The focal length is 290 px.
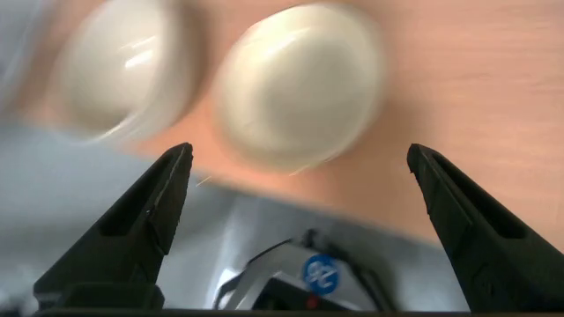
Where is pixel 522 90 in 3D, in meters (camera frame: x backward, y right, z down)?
(-0.180, 0.151, -0.041)

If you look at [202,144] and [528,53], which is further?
[202,144]

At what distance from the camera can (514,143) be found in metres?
0.176

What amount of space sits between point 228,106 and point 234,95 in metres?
0.012

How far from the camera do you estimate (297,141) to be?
239mm

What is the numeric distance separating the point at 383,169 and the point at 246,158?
0.105m

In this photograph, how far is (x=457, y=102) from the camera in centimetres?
19.3

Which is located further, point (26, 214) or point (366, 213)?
point (26, 214)

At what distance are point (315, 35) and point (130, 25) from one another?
0.193 meters

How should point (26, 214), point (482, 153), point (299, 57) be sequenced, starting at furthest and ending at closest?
point (26, 214), point (299, 57), point (482, 153)

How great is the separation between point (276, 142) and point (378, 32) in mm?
120

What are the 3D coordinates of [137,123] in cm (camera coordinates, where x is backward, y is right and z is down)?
(-23.1, -11.4, -2.6)

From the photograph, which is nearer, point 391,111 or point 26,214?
point 391,111

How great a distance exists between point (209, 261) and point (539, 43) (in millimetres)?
1140

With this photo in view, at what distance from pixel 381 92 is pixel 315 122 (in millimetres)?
56

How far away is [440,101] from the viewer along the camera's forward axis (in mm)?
197

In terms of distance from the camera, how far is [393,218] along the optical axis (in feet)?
0.639

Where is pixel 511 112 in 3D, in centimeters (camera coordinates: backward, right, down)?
(-18.0, 14.4, -2.8)

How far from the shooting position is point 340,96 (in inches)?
9.03

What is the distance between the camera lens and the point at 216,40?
11.42 inches

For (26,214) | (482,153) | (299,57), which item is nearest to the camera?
(482,153)

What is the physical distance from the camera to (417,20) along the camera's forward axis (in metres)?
0.217

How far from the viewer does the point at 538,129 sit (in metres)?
0.173
